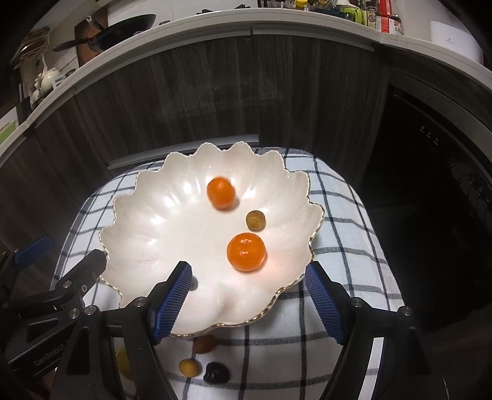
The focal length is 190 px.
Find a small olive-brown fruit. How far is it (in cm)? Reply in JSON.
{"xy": [255, 220], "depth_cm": 24.7}
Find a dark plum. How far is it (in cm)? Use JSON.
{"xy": [217, 372], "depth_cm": 13.4}
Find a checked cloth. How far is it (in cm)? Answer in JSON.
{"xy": [338, 246], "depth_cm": 23.1}
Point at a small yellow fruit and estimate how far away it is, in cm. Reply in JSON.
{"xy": [188, 367], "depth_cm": 13.8}
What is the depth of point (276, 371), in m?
0.144
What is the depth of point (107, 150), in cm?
52.7
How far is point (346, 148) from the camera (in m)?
0.587
